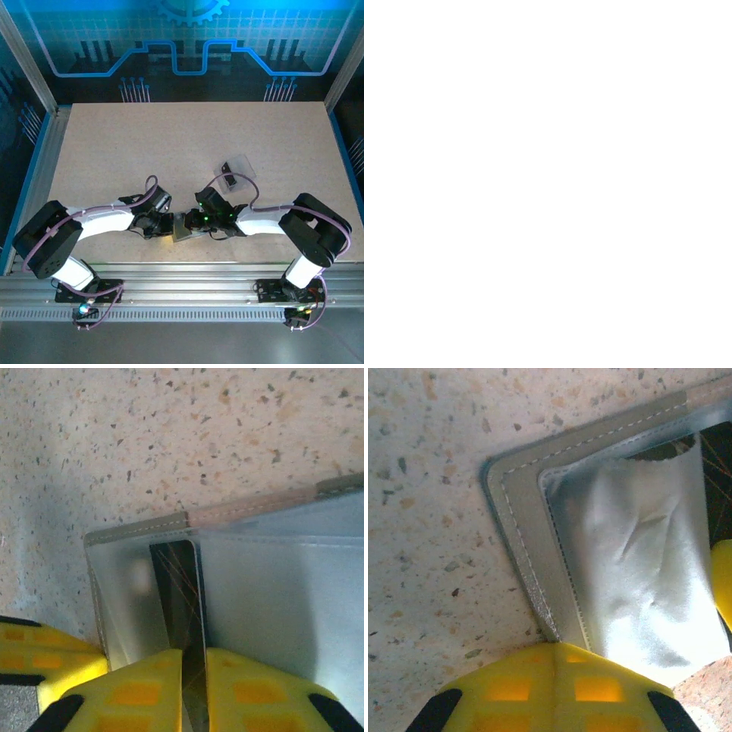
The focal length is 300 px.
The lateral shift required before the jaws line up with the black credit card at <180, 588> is 0.4 cm to the left.
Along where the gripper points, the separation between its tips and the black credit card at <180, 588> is 1.6 cm.
